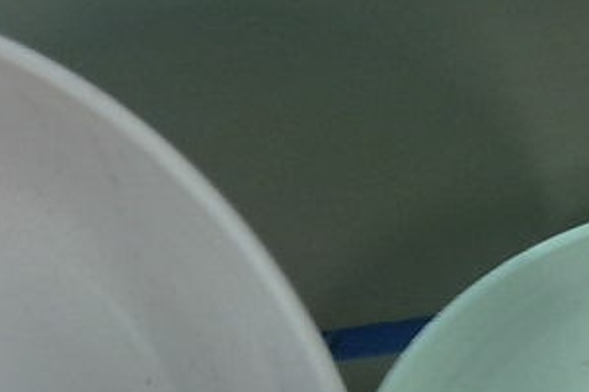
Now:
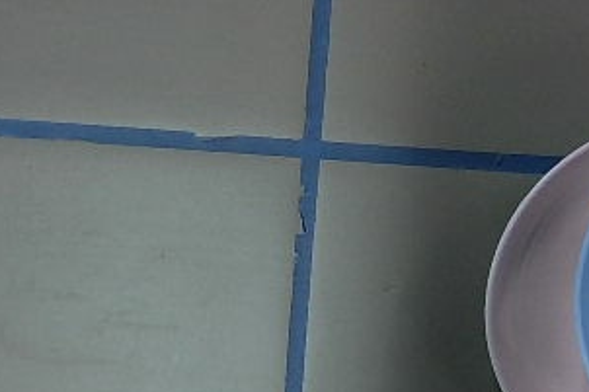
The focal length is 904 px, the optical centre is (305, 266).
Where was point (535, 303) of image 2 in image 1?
out of view
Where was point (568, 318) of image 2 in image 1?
out of view
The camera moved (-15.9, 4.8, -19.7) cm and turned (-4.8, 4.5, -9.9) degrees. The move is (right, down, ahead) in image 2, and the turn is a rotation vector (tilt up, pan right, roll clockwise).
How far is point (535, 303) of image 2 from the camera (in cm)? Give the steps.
Same point in image 1: out of view, so can't triangulate
Estimated depth ≈ 48.3 cm
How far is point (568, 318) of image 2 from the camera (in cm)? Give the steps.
Same point in image 1: out of view, so can't triangulate
Estimated depth ≈ 48.6 cm
